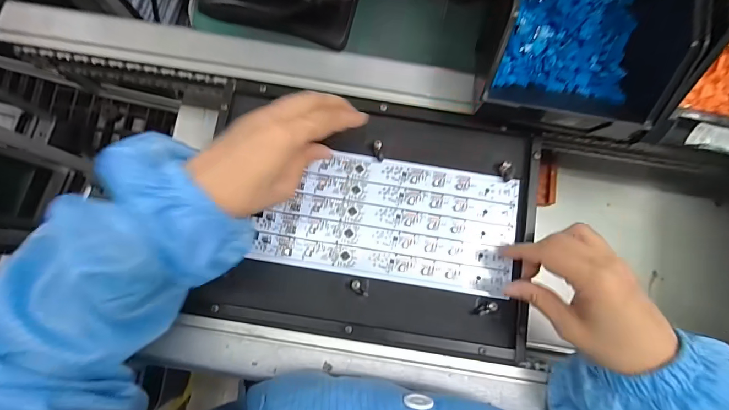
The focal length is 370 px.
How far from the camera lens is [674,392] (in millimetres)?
240

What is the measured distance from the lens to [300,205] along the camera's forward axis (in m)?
0.368

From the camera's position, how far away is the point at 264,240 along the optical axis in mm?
363

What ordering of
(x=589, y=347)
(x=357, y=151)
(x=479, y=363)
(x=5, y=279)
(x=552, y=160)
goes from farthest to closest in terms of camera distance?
(x=552, y=160) → (x=357, y=151) → (x=479, y=363) → (x=589, y=347) → (x=5, y=279)

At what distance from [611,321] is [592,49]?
10.27 inches

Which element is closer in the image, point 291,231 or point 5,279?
point 5,279

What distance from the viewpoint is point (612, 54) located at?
36.0 centimetres

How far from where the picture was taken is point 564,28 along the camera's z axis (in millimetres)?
362

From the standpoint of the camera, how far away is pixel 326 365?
1.102ft

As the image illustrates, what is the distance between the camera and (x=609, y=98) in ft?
1.148

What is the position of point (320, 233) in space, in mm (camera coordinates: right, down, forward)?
(-44, 29, 365)

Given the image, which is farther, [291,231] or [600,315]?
[291,231]

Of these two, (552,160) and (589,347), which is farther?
(552,160)

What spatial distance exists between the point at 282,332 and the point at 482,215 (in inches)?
8.91

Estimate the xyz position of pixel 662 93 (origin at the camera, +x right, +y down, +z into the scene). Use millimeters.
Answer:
(246, -92, 305)

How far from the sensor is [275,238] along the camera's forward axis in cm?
36.4

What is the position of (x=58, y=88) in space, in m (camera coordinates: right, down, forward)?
(-0.780, -0.296, 0.939)

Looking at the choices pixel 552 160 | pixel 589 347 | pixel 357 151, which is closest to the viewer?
pixel 589 347

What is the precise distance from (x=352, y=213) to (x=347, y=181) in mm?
34

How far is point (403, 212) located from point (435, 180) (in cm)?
4.7

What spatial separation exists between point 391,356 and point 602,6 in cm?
39.5

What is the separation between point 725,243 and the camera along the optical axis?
18.39 inches

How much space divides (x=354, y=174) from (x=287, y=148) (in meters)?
0.117
